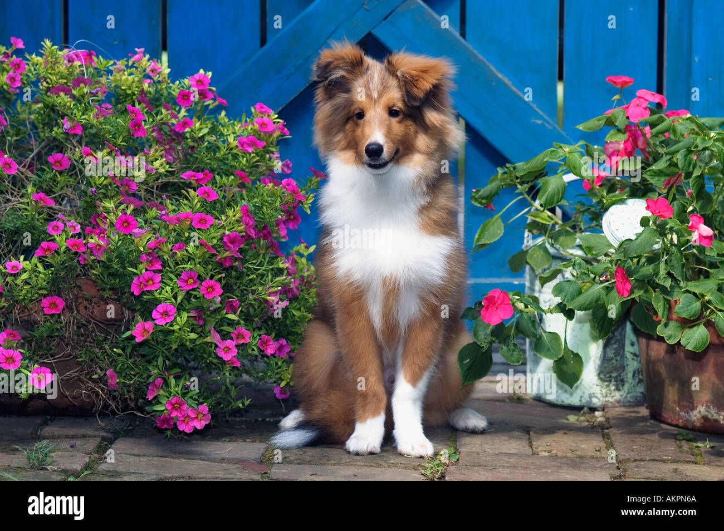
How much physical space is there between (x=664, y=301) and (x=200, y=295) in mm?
1902

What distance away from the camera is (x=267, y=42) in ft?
15.9

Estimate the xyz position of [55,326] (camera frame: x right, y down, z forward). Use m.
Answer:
(-1.34, 0.27, 3.70)

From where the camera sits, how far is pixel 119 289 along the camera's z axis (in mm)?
3672

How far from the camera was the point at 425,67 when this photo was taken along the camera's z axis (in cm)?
360

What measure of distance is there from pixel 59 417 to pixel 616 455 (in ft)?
8.07

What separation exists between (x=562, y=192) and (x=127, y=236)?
185 cm

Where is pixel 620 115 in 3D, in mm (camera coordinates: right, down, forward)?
(1143, -663, 3742)

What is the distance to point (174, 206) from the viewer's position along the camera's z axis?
3.77 metres

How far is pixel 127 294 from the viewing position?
3674 millimetres

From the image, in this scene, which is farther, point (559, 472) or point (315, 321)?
point (315, 321)

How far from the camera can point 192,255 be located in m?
3.58

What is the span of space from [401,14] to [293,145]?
974 millimetres

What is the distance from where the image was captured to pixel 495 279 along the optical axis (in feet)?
16.7

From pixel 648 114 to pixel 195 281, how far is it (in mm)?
2075

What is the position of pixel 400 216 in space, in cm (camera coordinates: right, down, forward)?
(17, -21, 363)

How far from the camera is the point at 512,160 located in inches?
193

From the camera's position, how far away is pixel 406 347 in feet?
11.9

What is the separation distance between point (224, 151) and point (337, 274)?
0.94 m

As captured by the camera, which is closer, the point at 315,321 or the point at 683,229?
the point at 683,229
